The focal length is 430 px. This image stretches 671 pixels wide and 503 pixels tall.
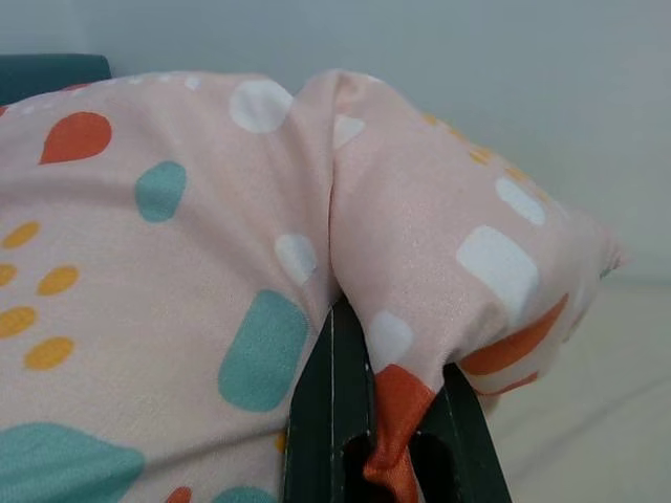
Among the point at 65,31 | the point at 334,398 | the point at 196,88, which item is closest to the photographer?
the point at 334,398

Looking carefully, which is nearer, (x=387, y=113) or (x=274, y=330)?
(x=274, y=330)

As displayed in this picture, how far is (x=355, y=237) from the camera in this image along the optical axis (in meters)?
0.097

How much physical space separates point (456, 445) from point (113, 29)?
3.391 feet

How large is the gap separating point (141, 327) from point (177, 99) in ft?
0.212

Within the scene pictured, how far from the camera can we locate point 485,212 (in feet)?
0.314

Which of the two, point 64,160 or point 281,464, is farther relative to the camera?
point 64,160

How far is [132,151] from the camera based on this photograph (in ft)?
0.347

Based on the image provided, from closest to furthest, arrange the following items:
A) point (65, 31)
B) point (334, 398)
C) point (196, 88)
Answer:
point (334, 398) → point (196, 88) → point (65, 31)

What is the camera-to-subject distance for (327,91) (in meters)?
0.126

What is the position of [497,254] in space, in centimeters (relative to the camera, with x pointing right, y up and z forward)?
(3.3, -0.1, 8.6)

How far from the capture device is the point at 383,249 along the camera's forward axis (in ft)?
0.286

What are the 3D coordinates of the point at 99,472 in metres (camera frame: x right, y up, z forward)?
(-0.036, -0.035, 0.065)

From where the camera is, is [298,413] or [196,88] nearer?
[298,413]

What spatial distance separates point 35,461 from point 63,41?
104.0 cm

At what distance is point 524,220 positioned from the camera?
0.324ft

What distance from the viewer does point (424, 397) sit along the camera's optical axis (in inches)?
2.63

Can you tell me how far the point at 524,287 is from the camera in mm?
82

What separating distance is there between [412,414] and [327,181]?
62mm

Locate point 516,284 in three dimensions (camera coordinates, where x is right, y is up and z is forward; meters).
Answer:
(0.035, -0.007, 0.081)

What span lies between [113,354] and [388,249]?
55 millimetres

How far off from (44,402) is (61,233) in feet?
0.131

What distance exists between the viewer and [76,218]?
0.314 ft
